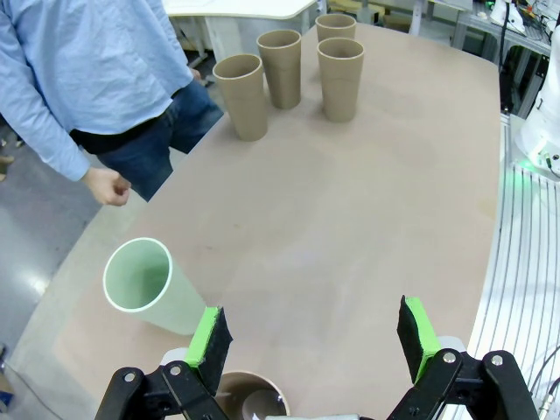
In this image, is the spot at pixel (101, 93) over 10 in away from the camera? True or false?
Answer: true
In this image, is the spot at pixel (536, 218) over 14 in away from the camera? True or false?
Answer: true
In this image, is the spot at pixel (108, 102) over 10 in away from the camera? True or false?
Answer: true
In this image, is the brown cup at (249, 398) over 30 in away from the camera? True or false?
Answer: false
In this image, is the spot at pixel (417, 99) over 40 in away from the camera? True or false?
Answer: false
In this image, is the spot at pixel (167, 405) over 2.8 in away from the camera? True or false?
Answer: true
